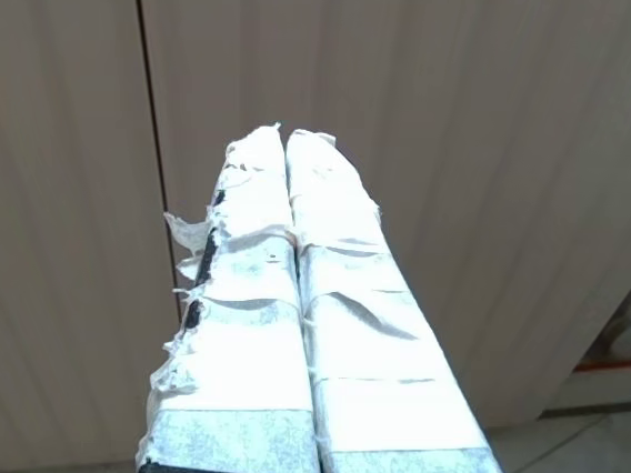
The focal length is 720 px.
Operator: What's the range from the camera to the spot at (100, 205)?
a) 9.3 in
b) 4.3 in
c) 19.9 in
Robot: c) 19.9 in
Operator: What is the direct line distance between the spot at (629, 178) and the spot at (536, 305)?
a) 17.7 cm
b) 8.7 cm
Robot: a) 17.7 cm
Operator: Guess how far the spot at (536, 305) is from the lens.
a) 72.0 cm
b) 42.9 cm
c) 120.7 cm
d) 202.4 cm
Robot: a) 72.0 cm
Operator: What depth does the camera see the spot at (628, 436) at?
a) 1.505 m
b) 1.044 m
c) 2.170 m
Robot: b) 1.044 m
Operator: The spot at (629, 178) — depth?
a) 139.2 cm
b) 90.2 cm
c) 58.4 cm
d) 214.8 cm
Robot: c) 58.4 cm
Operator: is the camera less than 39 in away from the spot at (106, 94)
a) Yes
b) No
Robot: a) Yes
